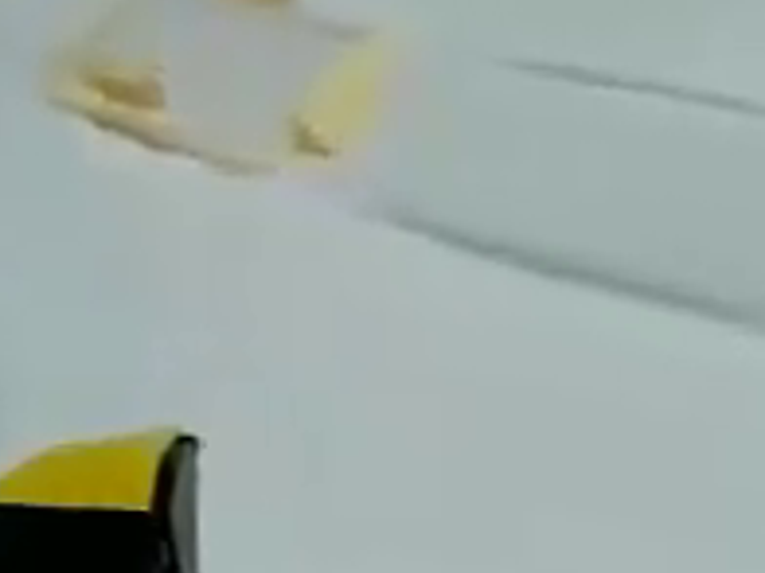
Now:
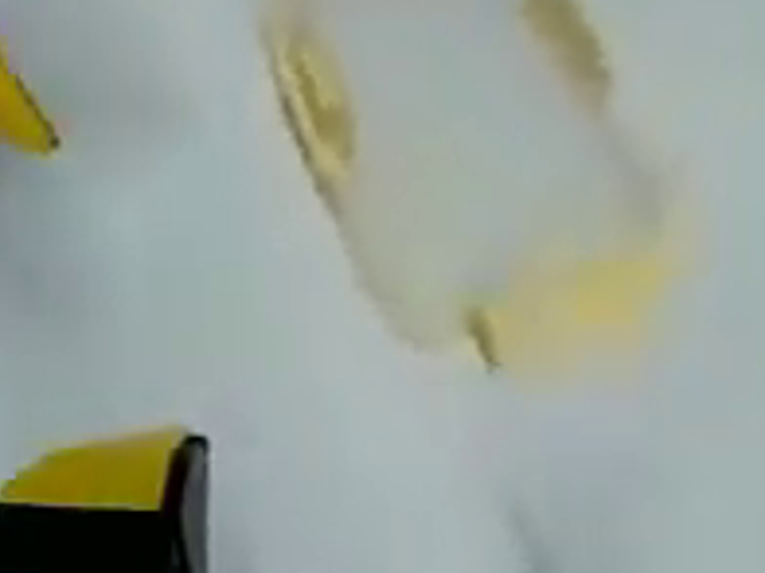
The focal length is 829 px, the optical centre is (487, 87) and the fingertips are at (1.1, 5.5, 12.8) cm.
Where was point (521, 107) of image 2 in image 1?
[252, 31]
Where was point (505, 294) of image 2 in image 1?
[310, 111]
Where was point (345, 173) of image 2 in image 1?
[167, 117]
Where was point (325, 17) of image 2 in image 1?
[102, 48]
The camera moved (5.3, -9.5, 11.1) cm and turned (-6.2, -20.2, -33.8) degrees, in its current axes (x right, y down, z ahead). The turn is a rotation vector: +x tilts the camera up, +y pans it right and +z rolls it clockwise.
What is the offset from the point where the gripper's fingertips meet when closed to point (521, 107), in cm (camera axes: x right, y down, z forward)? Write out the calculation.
Same point in image 1: (252, 31)
Lens distortion: small
Corrected for the turn = (252, 31) rotated by (6.2, 20.2, 33.8) degrees = (629, -90)
Parallax in y = -90 - 107 = -197 px
Pixels from centre = -90 - 87 = -177 px
Depth = (focal length × move down - pixels from centre × move ahead) / parallax = (829 × (-9.5) - (-177) × 11.1) / (-197) = (-7875.5 - (-1964.7)) / (-197) = -5910.8 / (-197) = 30.0 cm
Right of the camera = (x - centre x) × depth / focal length = (521 - 487) × 30.0 / 829 = 1.2 cm
Down from the camera = (y - centre y) × depth / focal length = (107 - 87) × 30.0 / 829 = 0.7 cm
From the fingertips = (right, down, depth) - fingertips = (1.2, 0.7, 30.0) - (1.1, 5.5, 12.8) = (0.1, -4.8, 17.2) cm
Between the fingers? no
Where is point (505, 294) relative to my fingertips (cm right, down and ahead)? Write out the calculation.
Same point in image 1: (310, 111)
Lens distortion: small
Corrected for the turn = (310, 111) rotated by (6.2, 20.2, 33.8) degrees = (632, 8)
Parallax in y = 8 - 294 = -286 px
Pixels from centre = 8 - 87 = -79 px
Depth = (focal length × move down - pixels from centre × move ahead) / parallax = (829 × (-9.5) - (-79) × 11.1) / (-286) = (-7875.5 - (-876.9)) / (-286) = -6998.6 / (-286) = 24.5 cm
Right of the camera ≈ 0.6 cm
Down from the camera ≈ 6.3 cm
From the fingertips = (right, down, depth) - fingertips = (0.6, 6.3, 24.5) - (1.1, 5.5, 12.8) = (-0.5, 0.8, 11.7) cm
Between the fingers? no
